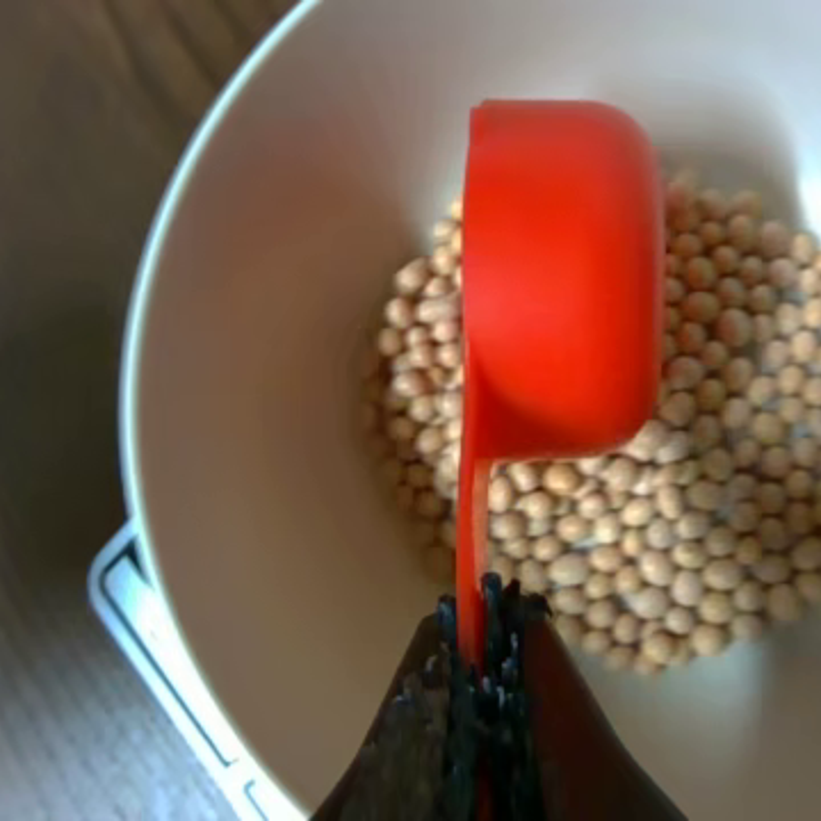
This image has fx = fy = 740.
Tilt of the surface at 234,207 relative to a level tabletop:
69 deg
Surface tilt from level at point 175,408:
71 deg
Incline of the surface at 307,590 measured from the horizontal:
72 deg
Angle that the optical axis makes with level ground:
74 deg
